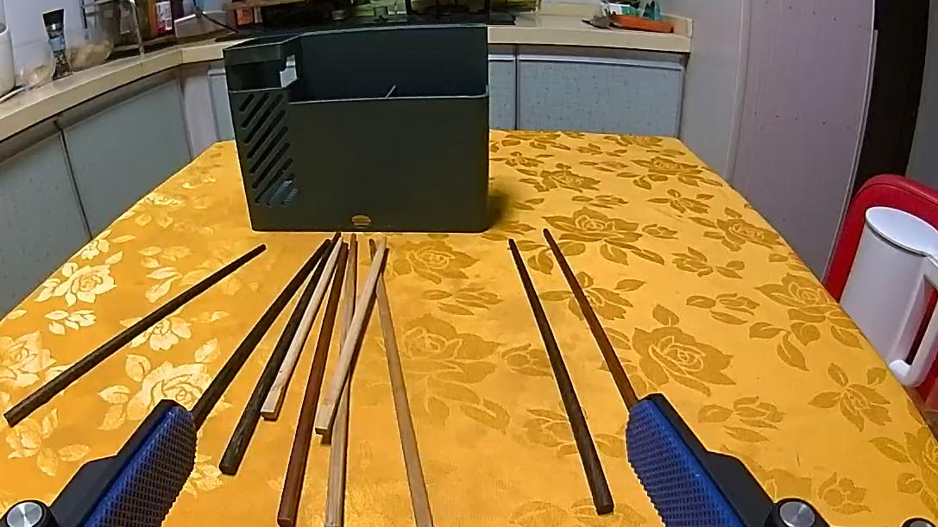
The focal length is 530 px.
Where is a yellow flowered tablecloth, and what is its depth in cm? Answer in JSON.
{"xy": [674, 244], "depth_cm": 40.0}
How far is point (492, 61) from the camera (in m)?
1.084
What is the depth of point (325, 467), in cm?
23.2
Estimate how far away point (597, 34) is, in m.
1.012
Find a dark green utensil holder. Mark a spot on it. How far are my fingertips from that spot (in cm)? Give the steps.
Where the fingertips would meet: at (413, 404), depth ≈ 12.9 cm
Dark green utensil holder: at (368, 132), depth ≈ 40.4 cm
Ahead = object depth − fingertip depth = 40.4 − 12.9 = 27.5 cm
Right of the fingertips ≈ -3.3 cm
Down from the fingertips ≈ -13.4 cm
Distance = √(ahead² + right² + down²) = √(27.5² + (-3.3)² + (-13.4)²) = 30.8 cm
